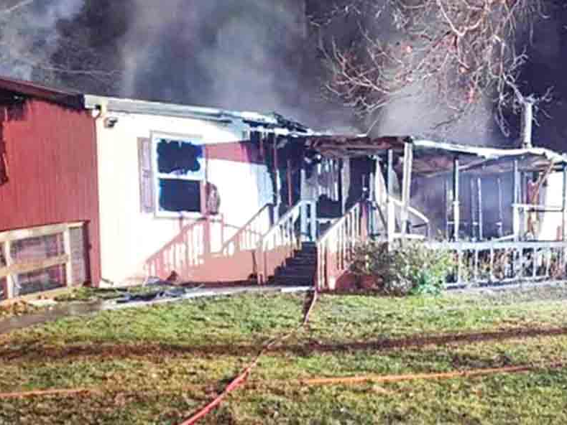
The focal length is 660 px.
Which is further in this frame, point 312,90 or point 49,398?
point 312,90

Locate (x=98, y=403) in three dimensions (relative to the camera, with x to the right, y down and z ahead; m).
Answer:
(-1.24, 1.28, 4.36)

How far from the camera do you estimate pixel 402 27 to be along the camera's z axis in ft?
32.3

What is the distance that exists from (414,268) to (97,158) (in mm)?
5230

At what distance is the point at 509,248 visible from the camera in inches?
502

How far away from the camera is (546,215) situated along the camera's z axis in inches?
768

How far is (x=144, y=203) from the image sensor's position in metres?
10.8

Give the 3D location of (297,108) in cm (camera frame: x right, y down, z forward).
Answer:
(59, -454, 2888)

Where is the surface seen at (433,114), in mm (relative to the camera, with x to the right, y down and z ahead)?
(5821, -3808, 25861)

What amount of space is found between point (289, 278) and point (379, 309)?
11.4ft

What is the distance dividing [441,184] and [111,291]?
38.8 feet

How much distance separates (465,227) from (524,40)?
1261 centimetres

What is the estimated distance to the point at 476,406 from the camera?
443 cm

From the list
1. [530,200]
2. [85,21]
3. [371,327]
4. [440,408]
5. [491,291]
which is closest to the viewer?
[440,408]

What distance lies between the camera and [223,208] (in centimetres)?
1203

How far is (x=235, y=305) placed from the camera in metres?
8.58

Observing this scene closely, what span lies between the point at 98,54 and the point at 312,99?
9.84m

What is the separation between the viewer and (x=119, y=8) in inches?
1191

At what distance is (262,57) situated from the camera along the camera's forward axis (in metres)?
29.7

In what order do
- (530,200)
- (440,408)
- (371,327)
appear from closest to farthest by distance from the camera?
1. (440,408)
2. (371,327)
3. (530,200)

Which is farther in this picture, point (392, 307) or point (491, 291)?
point (491, 291)

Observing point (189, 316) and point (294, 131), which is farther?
point (294, 131)

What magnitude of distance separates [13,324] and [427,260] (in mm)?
6203
